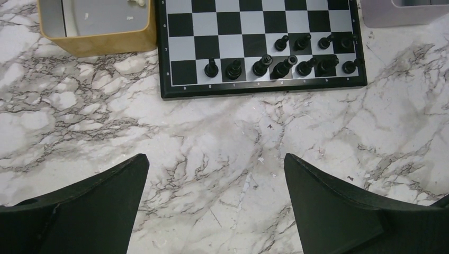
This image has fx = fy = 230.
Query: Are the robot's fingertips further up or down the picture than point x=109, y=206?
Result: Up.
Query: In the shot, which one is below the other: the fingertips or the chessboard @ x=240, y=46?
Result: The fingertips.
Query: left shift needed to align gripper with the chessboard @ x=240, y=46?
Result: No.
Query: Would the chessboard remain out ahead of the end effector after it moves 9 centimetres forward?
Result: Yes.
